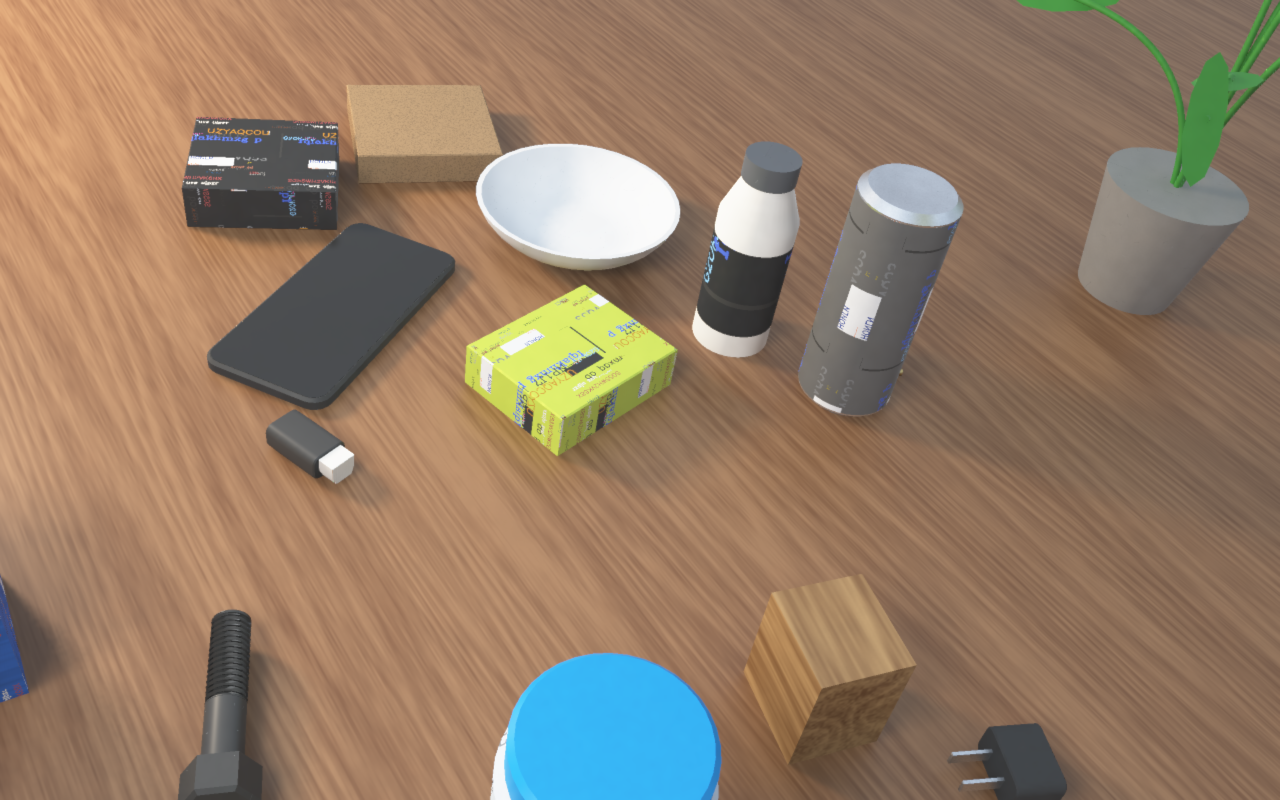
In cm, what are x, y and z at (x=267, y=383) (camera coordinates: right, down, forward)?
(-18.8, -0.8, 58.1)

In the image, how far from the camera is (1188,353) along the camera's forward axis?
2.392ft

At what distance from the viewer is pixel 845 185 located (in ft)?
2.692

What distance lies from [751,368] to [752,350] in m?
0.012

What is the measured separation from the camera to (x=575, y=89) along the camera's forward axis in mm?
867

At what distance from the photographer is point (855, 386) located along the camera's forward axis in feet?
2.026

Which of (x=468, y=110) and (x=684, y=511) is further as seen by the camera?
(x=468, y=110)

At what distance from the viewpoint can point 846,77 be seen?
37.31 inches

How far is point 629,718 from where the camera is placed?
327mm

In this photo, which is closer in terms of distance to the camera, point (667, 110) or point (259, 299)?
point (259, 299)

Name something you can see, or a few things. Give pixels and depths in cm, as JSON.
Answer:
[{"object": "phone", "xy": [332, 316], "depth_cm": 62.5}, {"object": "bottle", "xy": [749, 253], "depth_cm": 61.3}]

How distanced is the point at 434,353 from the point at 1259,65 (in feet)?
2.920

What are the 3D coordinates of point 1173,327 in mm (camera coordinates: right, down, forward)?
(347, -47, 748)

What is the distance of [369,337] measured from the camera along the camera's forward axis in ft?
2.023

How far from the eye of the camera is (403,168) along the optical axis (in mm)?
735

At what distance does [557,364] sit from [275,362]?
0.475 feet

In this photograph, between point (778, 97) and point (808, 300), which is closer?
point (808, 300)

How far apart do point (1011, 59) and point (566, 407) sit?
0.655 m
